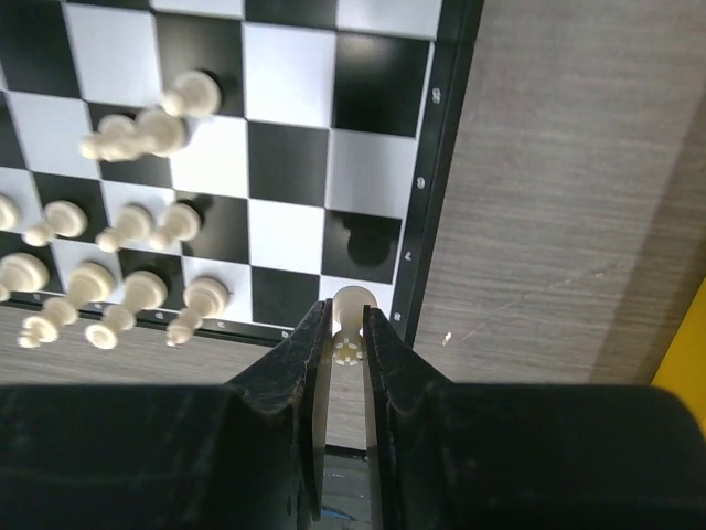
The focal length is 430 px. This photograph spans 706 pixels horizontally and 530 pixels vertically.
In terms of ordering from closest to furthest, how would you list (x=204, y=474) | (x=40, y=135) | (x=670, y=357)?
(x=204, y=474) < (x=40, y=135) < (x=670, y=357)

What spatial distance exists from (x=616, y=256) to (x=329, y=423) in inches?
7.06

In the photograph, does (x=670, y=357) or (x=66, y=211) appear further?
(x=670, y=357)

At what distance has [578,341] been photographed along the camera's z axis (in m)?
0.211

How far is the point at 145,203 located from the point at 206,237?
0.095 feet

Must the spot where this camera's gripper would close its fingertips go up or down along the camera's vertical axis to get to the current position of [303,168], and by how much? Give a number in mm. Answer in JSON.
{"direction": "up", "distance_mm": 55}

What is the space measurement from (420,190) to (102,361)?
8.53 inches

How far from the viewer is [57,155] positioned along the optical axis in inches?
6.87

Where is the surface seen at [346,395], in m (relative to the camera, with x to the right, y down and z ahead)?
(-0.004, 0.075, 0.247)

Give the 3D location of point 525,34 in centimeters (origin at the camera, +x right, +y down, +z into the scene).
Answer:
(6.0, -8.1, 15.0)

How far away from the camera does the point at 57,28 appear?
0.494 ft

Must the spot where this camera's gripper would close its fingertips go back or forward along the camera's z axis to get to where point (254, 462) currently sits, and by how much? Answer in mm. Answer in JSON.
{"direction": "back", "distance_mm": 99}

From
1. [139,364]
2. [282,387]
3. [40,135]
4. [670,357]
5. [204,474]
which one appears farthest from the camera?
[139,364]

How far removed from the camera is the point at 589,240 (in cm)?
18.5

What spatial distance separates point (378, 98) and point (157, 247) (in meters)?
0.100

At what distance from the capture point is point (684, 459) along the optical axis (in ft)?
0.101

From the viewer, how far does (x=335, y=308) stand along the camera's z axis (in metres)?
0.157

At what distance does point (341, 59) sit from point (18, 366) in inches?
10.78

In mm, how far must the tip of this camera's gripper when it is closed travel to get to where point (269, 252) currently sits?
55

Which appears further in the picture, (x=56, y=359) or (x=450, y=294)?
(x=56, y=359)

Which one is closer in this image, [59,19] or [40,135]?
[59,19]

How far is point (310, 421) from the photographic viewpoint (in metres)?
0.079

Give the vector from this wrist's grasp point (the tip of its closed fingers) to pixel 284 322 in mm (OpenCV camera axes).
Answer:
(-31, 10, 56)

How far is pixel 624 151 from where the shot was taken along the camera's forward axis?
166 millimetres

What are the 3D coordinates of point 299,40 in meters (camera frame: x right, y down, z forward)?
(-0.019, -0.075, 0.144)

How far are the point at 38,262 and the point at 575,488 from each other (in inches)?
9.34

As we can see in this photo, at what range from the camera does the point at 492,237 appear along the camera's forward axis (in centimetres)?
19.0
